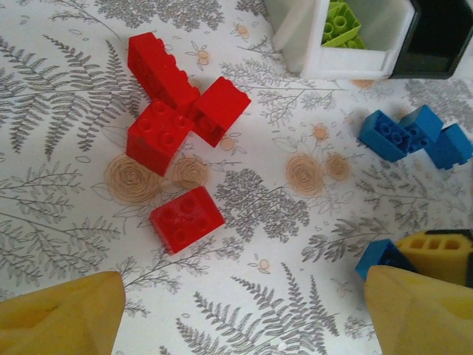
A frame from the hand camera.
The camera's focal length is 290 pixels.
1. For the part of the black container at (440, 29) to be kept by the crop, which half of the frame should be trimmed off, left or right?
left
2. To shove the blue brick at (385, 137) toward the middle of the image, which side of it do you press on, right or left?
right
